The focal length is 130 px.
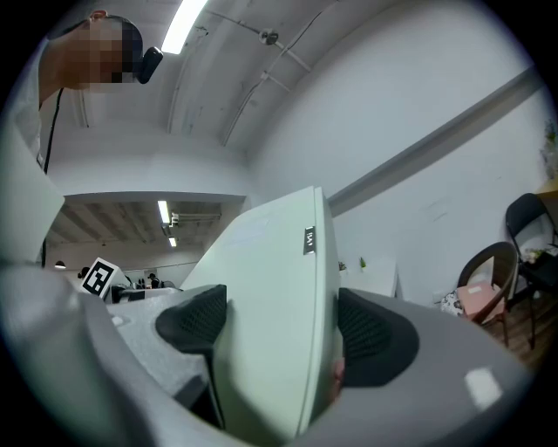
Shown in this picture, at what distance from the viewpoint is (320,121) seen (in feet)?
3.879

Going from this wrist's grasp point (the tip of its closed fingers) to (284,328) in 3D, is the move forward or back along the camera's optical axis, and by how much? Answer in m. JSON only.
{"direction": "back", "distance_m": 0.048}

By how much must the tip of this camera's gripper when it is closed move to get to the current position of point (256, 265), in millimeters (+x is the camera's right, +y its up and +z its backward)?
(-13, 16, -2)

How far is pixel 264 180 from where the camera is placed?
1.955 metres

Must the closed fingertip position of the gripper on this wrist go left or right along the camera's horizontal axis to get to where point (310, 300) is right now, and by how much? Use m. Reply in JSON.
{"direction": "right", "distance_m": 0.024}

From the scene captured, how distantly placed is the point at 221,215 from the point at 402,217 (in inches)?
159.70

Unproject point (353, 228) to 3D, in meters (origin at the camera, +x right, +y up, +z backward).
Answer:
(0.705, -0.059, -1.167)

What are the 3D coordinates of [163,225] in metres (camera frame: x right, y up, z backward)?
(-3.498, -0.106, -3.193)

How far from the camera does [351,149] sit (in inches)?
38.43

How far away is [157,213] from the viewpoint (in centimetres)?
289.3

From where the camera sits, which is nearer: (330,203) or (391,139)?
(391,139)

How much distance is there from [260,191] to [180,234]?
13.925ft

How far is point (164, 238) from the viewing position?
4.626m

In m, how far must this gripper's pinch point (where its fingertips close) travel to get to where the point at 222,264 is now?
0.059

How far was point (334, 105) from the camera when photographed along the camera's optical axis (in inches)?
40.74

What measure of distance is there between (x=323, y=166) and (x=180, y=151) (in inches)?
79.16

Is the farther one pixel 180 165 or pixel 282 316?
pixel 180 165

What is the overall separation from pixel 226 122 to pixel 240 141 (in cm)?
42.8

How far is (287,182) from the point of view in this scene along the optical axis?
1590 millimetres

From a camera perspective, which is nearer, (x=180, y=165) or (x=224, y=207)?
(x=180, y=165)

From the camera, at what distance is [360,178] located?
0.961 meters

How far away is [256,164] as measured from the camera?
211.6cm

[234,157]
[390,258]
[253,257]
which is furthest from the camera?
[234,157]

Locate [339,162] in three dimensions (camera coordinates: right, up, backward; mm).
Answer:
(538, 537, -1074)

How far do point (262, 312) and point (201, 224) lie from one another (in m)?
5.615

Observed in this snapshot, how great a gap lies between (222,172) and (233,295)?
2169mm

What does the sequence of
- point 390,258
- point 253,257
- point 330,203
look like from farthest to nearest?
point 330,203
point 390,258
point 253,257
